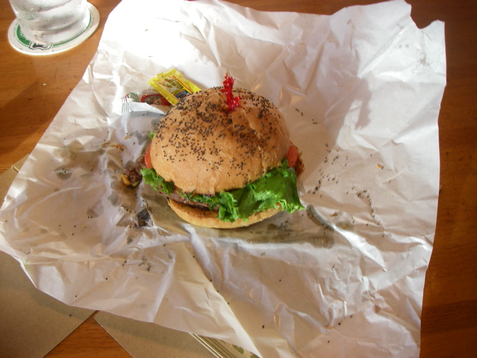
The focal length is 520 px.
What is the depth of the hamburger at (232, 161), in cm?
41.4
